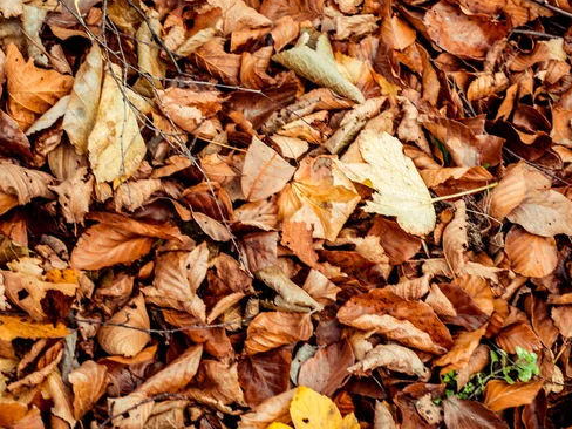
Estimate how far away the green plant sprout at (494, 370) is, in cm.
111.7
